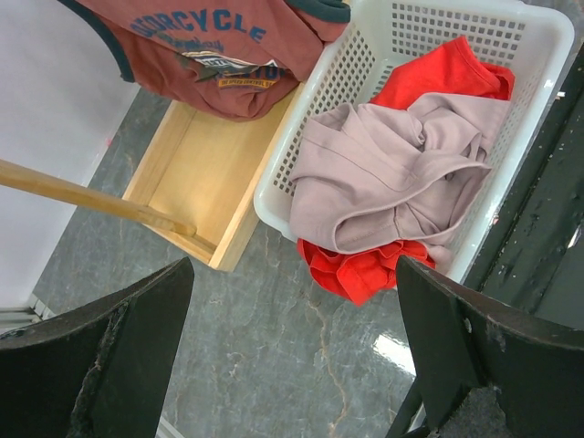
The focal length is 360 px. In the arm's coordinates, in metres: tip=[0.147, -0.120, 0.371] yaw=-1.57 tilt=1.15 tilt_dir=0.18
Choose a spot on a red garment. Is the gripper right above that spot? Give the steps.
Red garment: pixel (356, 277)
Going straight down, the gripper lands at: (381, 289)
Error right in the picture ≈ -0.023 m
Error up in the picture ≈ 0.012 m
Picture right, in the arm's axes = (cos(yaw), sin(yaw)) = (cos(-1.57), sin(-1.57)) = (0.001, -1.000)
Picture up, in the arm's axes = (-sin(yaw), cos(yaw)) = (1.000, 0.001)
Move = error right × picture right + error up × picture up = -0.023 × (0.001, -1.000) + 0.012 × (1.000, 0.001) = (0.012, 0.023) m
Goal = tip + move = (0.147, -0.120) + (0.012, 0.023) = (0.159, -0.097) m
Length of the move = √(0.012² + 0.023²) = 0.026 m
Lined up (within 0.02 m)? 0.026 ≥ 0.02, so no
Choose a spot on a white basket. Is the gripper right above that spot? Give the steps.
White basket: pixel (516, 36)
Going straight down, the gripper lands at: (381, 289)
Error right in the picture ≈ 0.168 m
Error up in the picture ≈ 0.292 m
Picture right, in the arm's axes = (cos(yaw), sin(yaw)) = (cos(-1.57), sin(-1.57)) = (0.001, -1.000)
Picture up, in the arm's axes = (-sin(yaw), cos(yaw)) = (1.000, 0.001)
Move = error right × picture right + error up × picture up = 0.168 × (0.001, -1.000) + 0.292 × (1.000, 0.001) = (0.292, -0.168) m
Goal = tip + move = (0.147, -0.120) + (0.292, -0.168) = (0.439, -0.288) m
Length of the move = √(0.292² + (-0.168)²) = 0.337 m
Lined up (within 0.02 m)? 0.337 ≥ 0.02, so no
